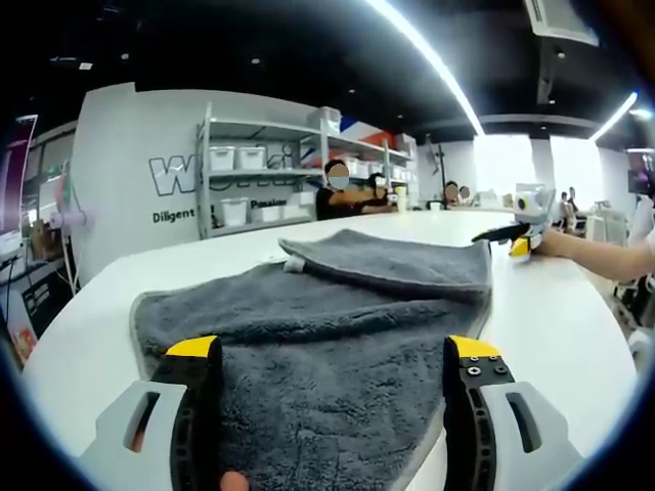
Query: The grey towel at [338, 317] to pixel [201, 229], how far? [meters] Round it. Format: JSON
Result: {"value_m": 2.6}
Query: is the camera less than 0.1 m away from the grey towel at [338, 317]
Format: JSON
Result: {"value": false}
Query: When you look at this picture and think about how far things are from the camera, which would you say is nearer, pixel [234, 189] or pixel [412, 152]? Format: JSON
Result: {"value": "pixel [234, 189]"}
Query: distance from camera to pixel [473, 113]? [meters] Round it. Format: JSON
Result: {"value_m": 2.9}
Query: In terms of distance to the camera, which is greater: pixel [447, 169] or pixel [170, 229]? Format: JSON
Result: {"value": "pixel [447, 169]"}
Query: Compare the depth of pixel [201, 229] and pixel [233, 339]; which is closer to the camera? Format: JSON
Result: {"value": "pixel [233, 339]"}
